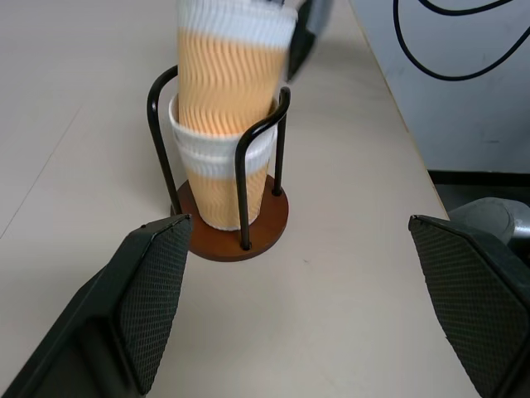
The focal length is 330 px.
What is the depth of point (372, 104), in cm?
41.1
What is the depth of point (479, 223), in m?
0.45
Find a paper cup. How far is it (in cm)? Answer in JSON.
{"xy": [210, 173], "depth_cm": 22.3}
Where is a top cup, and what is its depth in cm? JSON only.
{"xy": [234, 41], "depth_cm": 16.3}
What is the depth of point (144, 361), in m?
0.07
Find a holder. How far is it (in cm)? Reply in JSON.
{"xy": [216, 245], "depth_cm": 27.1}
